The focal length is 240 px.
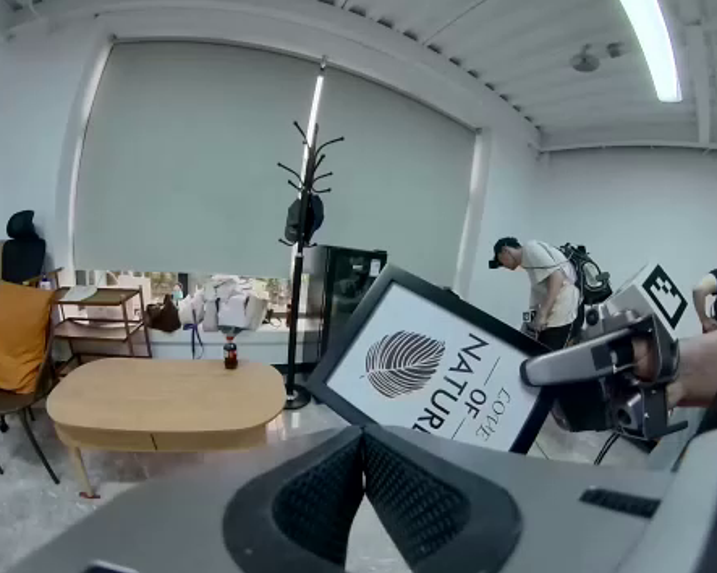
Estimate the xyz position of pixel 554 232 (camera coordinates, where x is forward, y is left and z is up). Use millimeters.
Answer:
(2409, -2291, 664)

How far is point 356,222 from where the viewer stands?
2.01 metres

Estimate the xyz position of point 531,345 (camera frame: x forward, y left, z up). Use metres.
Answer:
(0.193, -0.158, -0.052)

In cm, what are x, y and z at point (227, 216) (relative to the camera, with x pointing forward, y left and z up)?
(163.9, 95.5, 52.5)

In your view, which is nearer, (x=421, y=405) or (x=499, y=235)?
(x=421, y=405)

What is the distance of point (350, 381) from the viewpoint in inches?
8.67

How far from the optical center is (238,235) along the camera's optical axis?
66.92 inches

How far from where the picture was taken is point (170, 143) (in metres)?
1.36

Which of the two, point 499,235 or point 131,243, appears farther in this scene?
point 499,235

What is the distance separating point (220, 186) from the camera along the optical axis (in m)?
1.58

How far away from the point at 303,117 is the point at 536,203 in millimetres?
2791

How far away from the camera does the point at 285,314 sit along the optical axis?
2007 mm

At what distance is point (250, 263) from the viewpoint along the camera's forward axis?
1769 millimetres

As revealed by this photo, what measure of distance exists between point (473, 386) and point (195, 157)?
6.755 ft

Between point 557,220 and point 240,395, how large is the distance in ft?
11.20

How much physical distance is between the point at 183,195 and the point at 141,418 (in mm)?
1505

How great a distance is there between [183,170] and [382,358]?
1.98 metres

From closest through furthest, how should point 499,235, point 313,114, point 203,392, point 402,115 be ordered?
point 203,392
point 313,114
point 402,115
point 499,235

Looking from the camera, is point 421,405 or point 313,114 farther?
point 313,114

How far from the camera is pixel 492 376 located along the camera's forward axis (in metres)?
0.19

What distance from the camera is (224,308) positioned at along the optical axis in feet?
5.11

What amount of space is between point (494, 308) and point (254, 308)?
244.5 cm

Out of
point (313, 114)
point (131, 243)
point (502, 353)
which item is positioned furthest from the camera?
point (313, 114)
